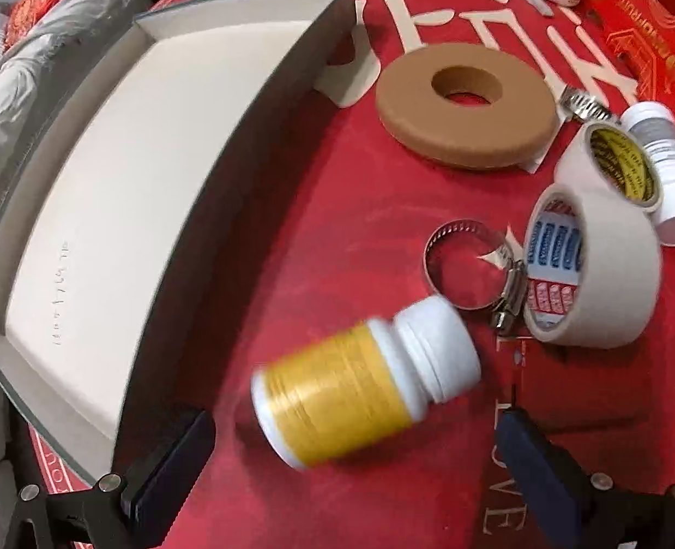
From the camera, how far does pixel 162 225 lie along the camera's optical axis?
157 millimetres

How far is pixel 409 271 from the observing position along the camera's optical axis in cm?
13.6

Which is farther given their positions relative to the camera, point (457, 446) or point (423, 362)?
point (457, 446)

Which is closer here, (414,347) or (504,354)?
(414,347)

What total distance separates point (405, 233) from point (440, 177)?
0.114 feet

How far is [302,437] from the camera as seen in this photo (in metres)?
0.089

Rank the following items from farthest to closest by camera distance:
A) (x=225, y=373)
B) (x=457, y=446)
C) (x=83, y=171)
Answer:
1. (x=83, y=171)
2. (x=225, y=373)
3. (x=457, y=446)

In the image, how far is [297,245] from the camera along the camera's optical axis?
146mm

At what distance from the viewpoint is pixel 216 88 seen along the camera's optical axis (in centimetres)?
18.6

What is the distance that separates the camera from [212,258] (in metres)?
0.143

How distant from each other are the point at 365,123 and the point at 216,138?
0.266ft

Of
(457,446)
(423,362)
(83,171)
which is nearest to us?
(423,362)

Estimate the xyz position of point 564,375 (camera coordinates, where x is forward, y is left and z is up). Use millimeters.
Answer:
(111, -94, -39)

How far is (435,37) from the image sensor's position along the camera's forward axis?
0.606 ft

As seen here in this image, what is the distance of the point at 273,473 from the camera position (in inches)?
4.64

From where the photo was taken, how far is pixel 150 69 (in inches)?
8.51

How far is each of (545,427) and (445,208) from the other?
0.340 feet

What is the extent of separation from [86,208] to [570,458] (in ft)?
0.884

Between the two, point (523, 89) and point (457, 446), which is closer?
point (457, 446)

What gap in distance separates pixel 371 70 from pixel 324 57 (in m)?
0.030

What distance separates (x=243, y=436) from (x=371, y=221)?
0.350 feet

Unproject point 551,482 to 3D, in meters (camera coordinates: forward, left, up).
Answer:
(0.060, -0.054, -0.051)

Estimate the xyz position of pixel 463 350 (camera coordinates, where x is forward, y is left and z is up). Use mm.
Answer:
(92, -37, -22)
